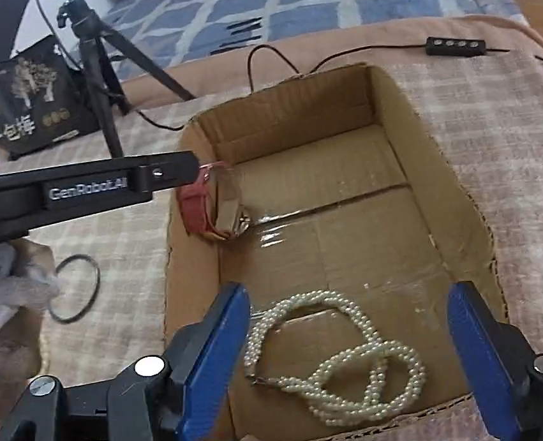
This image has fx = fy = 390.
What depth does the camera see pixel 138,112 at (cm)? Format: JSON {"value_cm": 48.1}
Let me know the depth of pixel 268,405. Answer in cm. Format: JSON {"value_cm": 21.7}
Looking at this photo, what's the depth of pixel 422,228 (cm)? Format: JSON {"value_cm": 25.7}
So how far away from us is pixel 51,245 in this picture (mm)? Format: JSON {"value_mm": 382}
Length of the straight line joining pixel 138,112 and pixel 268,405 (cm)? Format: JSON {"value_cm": 40.1}
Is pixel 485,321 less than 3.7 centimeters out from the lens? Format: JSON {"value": false}
